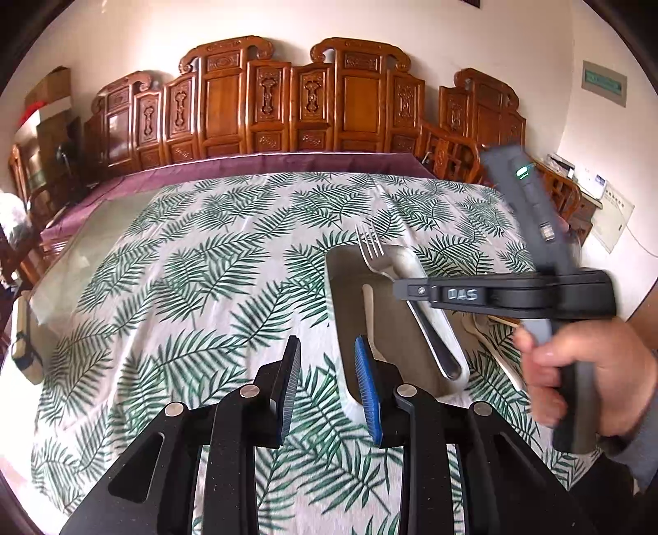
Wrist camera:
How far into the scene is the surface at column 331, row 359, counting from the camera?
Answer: About 27.2 cm
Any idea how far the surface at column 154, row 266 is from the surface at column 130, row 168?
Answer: About 129.4 cm
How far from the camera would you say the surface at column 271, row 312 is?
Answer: About 31.4 cm
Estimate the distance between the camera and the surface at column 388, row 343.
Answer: About 28.5 cm
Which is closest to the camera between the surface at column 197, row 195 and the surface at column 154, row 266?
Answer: The surface at column 154, row 266
